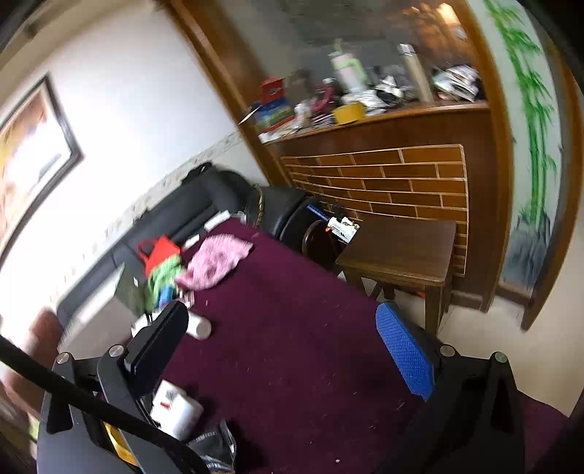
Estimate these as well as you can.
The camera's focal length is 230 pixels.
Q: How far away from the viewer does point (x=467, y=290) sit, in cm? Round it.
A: Roughly 62 centimetres from the viewpoint.
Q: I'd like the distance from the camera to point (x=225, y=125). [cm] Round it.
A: About 152 centimetres.
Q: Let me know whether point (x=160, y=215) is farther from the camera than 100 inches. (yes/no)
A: no
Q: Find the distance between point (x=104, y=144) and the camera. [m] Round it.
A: Looks like 1.10 metres.
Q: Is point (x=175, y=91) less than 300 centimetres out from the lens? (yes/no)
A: yes
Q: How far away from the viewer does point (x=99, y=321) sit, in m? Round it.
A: It's roughly 0.33 metres from the lens.
